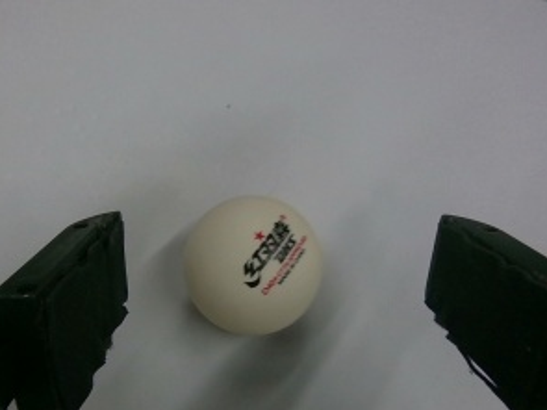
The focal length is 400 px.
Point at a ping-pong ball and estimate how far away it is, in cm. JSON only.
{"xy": [253, 256], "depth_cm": 9.9}
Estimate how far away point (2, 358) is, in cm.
6.6
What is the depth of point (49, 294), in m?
0.067
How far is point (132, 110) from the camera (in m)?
0.163
